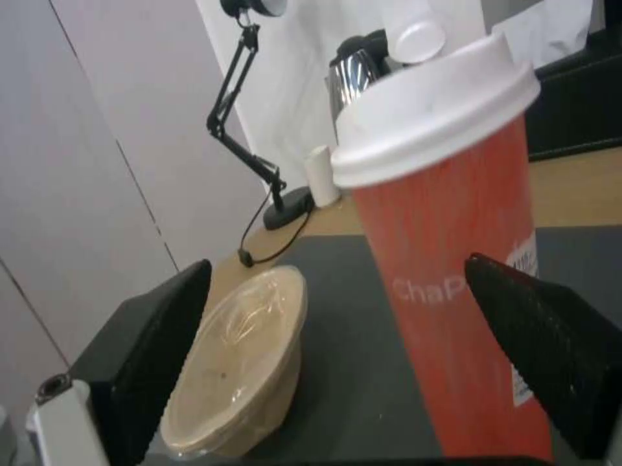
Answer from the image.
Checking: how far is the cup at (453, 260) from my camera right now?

12.9 centimeters or so.

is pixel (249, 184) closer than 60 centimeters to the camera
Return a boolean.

False

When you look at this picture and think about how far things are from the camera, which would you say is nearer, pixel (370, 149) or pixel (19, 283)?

Pixel (370, 149) is closest.

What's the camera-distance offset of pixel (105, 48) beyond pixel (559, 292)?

Approximately 91.6 centimeters.

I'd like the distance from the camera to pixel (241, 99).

Looks like 113.4 centimeters.

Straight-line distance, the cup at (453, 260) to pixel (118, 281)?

About 120.1 centimeters, straight-line.

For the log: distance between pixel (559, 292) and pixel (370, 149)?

I'd say 7.1 centimeters.

